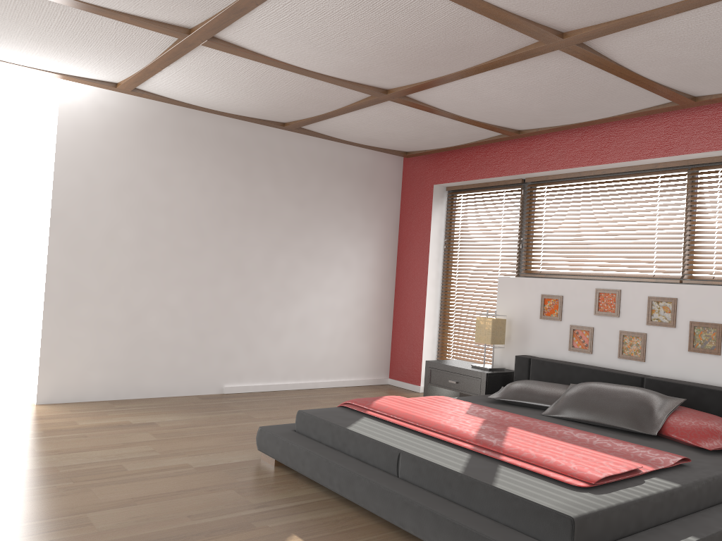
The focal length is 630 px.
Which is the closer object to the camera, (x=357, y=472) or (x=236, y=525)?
(x=236, y=525)

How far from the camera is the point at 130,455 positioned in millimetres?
3558

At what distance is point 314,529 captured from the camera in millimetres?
2684

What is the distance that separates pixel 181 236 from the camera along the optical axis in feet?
17.3

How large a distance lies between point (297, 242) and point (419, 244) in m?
1.29

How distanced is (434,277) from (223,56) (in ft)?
10.9

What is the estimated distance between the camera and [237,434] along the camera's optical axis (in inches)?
165

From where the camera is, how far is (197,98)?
4631 mm

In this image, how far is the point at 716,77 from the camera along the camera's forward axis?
136 inches

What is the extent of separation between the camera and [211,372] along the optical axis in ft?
17.9

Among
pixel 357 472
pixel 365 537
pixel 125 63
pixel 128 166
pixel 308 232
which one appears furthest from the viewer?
pixel 308 232

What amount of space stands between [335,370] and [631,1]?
14.5ft

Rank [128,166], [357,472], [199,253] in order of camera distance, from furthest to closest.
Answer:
1. [199,253]
2. [128,166]
3. [357,472]

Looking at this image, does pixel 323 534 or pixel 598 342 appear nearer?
pixel 323 534

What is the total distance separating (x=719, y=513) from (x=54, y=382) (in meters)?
4.36

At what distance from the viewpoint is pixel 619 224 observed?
4884 mm

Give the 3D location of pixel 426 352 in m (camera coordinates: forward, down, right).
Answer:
(6.32, 0.83, 0.66)

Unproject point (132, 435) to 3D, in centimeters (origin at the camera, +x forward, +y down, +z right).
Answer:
(397, 105, -145)

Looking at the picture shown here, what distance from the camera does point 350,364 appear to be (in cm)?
638

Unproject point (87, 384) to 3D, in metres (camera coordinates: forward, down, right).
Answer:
(4.86, 0.88, -2.13)

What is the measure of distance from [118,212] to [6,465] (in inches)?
89.2

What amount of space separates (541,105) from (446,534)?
2.86 m

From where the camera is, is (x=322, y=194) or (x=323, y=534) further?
(x=322, y=194)
